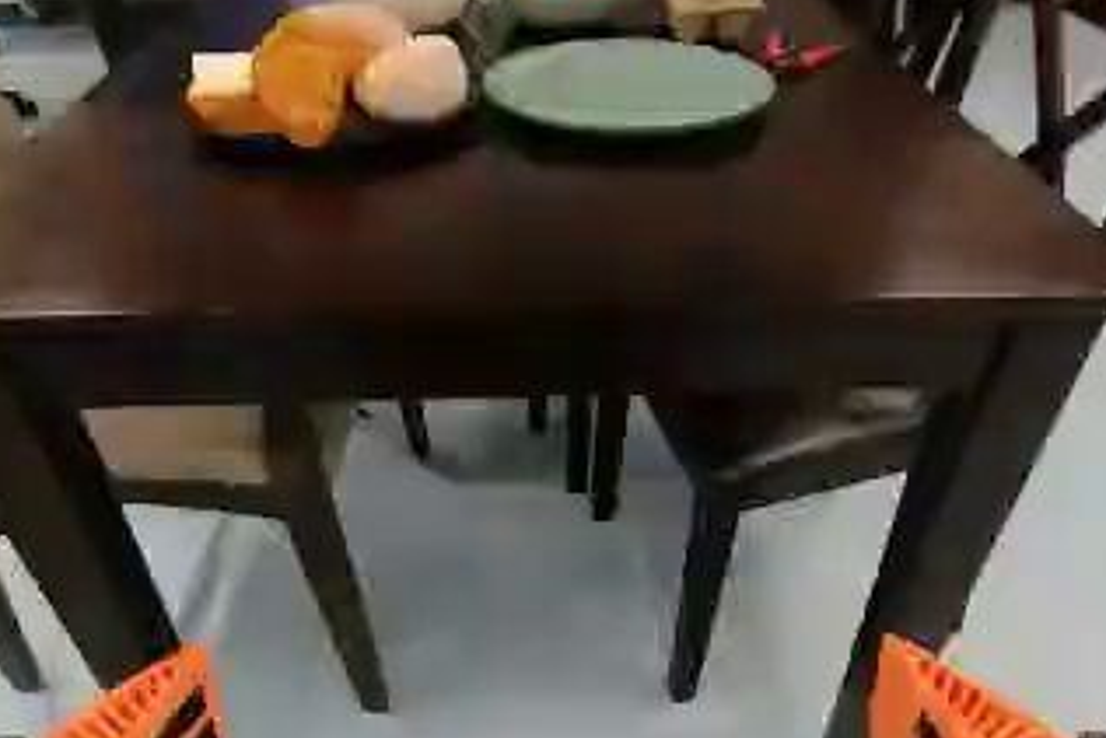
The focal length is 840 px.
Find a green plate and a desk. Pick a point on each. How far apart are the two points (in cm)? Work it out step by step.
Green plate: pixel (628, 85), depth ≈ 76.3 cm
Desk: pixel (547, 257), depth ≈ 53.0 cm
Gap across the image ≈ 23.6 cm
Depth gap = 76.3 − 53.0 = 23.3 cm
Distance = √(gap across the image² + depth gap²) = √(23.6² + 23.3²) = 33.2 cm
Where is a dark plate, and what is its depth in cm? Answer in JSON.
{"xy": [313, 145], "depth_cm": 62.5}
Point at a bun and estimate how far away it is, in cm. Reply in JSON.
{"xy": [414, 78], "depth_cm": 67.3}
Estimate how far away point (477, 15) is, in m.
0.98
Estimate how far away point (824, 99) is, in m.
0.77
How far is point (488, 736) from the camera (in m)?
1.11
